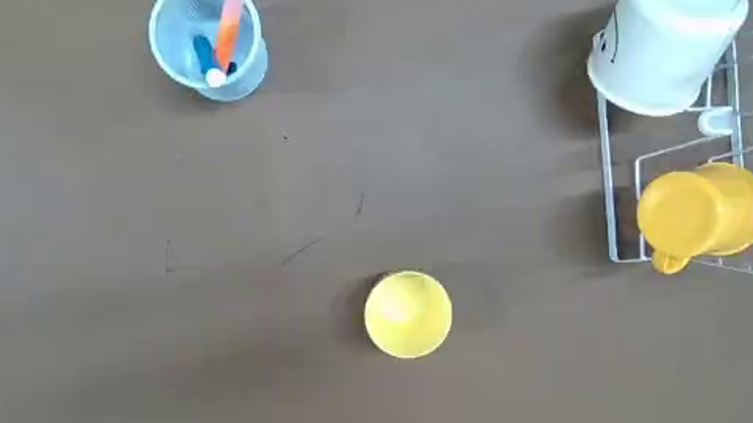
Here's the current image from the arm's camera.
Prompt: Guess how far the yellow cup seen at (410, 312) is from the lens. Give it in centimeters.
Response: about 54.5 cm

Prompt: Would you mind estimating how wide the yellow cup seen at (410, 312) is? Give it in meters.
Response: about 0.077 m

